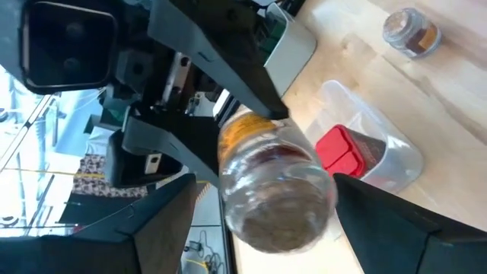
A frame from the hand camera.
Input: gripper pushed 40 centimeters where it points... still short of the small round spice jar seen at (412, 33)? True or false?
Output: False.
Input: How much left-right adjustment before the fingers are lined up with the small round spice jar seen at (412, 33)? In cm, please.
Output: Right by 17.3 centimeters.
